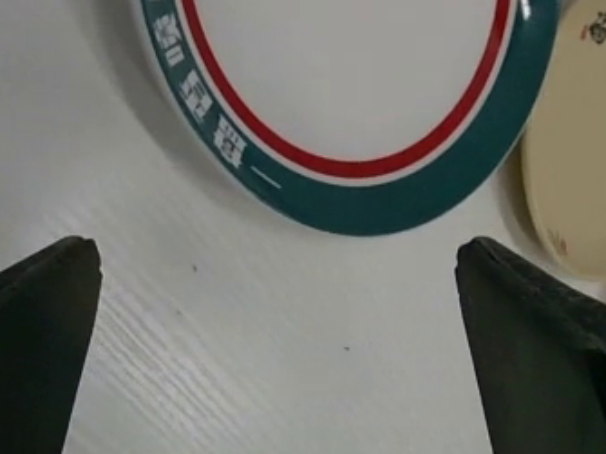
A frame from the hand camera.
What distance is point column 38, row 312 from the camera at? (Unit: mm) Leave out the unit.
122
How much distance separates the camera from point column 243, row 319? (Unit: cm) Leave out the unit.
24.3
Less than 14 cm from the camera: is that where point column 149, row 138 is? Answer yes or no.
no
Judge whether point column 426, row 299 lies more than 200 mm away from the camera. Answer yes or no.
yes
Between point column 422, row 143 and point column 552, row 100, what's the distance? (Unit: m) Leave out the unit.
0.097
